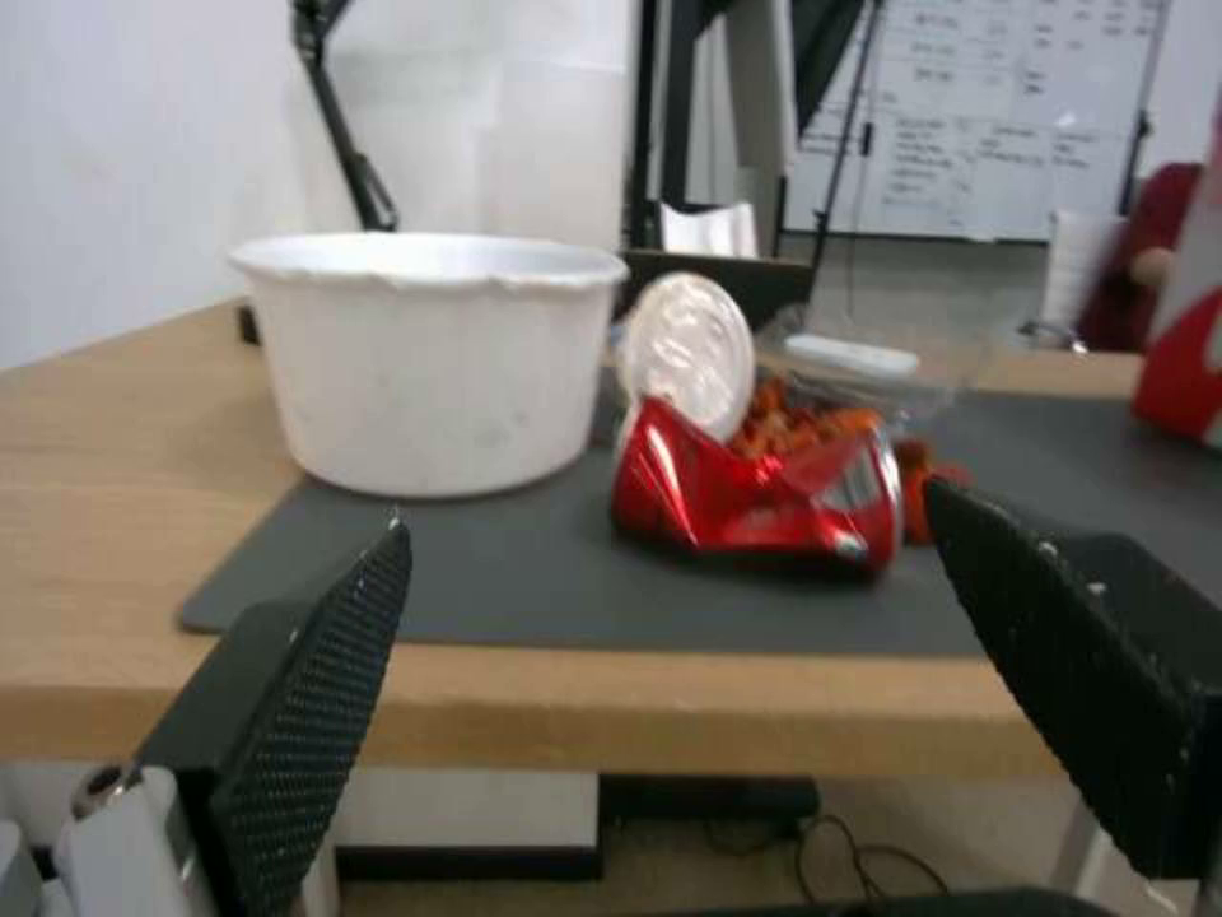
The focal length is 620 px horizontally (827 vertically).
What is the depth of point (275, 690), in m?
0.08
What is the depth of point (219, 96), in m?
0.75
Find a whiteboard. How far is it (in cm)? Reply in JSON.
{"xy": [999, 103], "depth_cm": 241.2}
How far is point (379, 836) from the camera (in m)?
1.15
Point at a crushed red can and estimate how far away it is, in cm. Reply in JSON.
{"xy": [821, 501], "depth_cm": 27.3}
